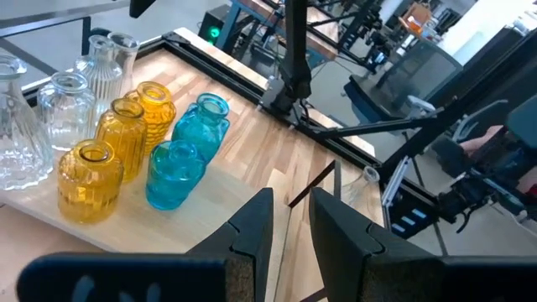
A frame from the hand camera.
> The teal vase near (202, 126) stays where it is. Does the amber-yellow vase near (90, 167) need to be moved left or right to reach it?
right
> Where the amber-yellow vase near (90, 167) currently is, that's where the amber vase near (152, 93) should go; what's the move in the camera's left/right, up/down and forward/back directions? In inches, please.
0.6 inches to the left, 3.8 inches down, 4.1 inches back
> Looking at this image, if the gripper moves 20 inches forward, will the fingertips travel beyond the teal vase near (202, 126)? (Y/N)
Y
